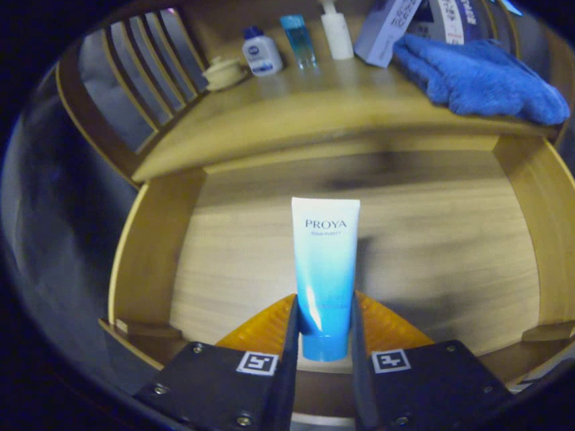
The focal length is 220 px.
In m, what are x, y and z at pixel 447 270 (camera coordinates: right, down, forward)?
(0.154, 0.064, 0.168)

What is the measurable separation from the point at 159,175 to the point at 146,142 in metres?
0.077

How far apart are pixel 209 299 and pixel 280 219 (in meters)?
0.142

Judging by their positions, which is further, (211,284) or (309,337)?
(211,284)

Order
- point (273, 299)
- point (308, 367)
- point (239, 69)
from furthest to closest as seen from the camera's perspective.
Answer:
point (239, 69)
point (273, 299)
point (308, 367)

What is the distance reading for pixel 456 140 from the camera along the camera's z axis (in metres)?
0.221

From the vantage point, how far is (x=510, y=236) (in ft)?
0.495

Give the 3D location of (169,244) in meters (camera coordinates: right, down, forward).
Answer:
(-0.168, 0.045, 0.275)

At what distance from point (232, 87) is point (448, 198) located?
418 mm

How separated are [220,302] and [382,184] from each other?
0.250 m

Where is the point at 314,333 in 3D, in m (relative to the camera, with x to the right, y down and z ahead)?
(0.013, 0.085, 0.119)

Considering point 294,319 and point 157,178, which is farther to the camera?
point 157,178

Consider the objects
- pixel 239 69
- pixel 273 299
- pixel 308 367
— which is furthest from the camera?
pixel 239 69

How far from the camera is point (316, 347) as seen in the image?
116 millimetres

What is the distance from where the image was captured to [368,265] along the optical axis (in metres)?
0.201

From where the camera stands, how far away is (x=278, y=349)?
0.255 feet

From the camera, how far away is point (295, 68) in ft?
1.055

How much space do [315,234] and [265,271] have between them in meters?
0.135

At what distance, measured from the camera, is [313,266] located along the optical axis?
0.394 feet

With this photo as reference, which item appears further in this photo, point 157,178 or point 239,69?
point 239,69

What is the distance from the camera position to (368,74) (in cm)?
22.9

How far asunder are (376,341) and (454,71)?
0.208 m

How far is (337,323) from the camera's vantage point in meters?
0.117
